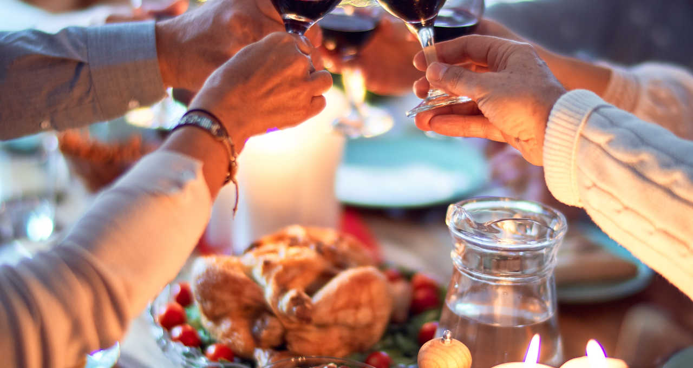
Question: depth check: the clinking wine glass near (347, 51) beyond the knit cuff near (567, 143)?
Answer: Yes.

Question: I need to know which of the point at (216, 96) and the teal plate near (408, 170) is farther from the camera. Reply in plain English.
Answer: Depth comparison of the point at (216, 96) and the teal plate near (408, 170): the farther is the teal plate near (408, 170).

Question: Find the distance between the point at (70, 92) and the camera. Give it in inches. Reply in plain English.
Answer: In camera coordinates, the point at (70, 92) has a depth of 32.9 in.

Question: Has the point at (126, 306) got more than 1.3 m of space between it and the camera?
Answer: No.

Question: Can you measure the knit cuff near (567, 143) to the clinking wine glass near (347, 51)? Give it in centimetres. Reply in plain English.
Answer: The knit cuff near (567, 143) and the clinking wine glass near (347, 51) sit about 36.3 cm from each other.

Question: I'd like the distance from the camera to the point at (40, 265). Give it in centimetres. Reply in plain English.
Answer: The range from the camera to the point at (40, 265) is 58.5 cm.

